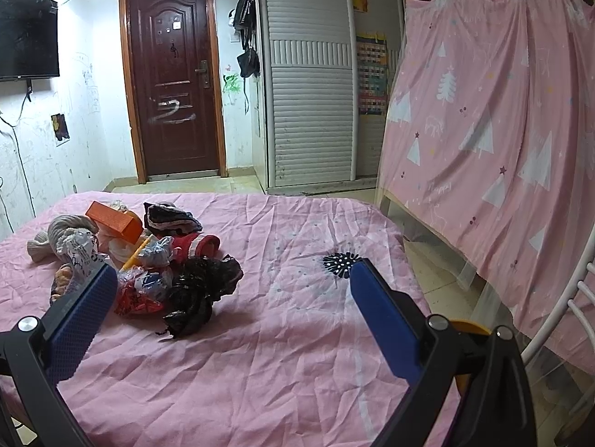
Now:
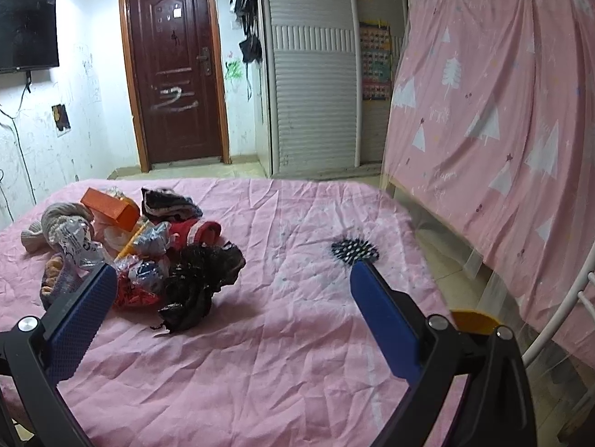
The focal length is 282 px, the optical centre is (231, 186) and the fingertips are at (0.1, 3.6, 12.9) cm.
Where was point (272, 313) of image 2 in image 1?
[267, 321]
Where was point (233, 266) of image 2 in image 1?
[232, 277]
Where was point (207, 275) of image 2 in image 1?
[208, 285]
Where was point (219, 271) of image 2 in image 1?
[219, 282]
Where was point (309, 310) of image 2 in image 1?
[301, 318]
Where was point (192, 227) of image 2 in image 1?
[193, 241]
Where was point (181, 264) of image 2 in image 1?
[184, 275]
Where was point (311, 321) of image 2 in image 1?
[303, 328]
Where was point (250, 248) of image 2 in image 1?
[247, 260]
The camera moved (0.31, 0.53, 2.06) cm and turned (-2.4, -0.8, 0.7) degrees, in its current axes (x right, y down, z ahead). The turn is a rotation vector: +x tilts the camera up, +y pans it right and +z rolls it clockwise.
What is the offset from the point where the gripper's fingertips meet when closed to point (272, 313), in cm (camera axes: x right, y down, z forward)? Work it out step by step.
Same point in image 1: (267, 321)
Lens distortion: too large to triangulate
Depth by eye ≈ 19.4 cm
Right of the camera ≈ 3.1 cm
Down from the camera ≈ 9.6 cm
From the fingertips = (right, down, depth) - fingertips = (3.1, 9.6, 19.4) - (0.1, 3.6, 12.9) = (3.0, 6.0, 6.5) cm
If I closed now, would that point be between the fingertips? no
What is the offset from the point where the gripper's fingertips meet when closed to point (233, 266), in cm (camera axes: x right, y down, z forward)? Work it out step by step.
Same point in image 1: (232, 277)
Lens distortion: small
With the camera's turn undone = (232, 277) rotated by (2.4, 0.8, -0.7) degrees = (237, 264)
Shift in x = 237 - 233 = 4 px, too small to triangulate
Depth by eye ≈ 20.8 cm
Right of the camera ≈ 0.2 cm
Down from the camera ≈ 6.1 cm
From the fingertips = (right, down, depth) - fingertips = (0.2, 6.1, 20.8) - (0.1, 3.6, 12.9) = (0.1, 2.5, 7.9) cm
If I closed now, would that point be between the fingertips? no
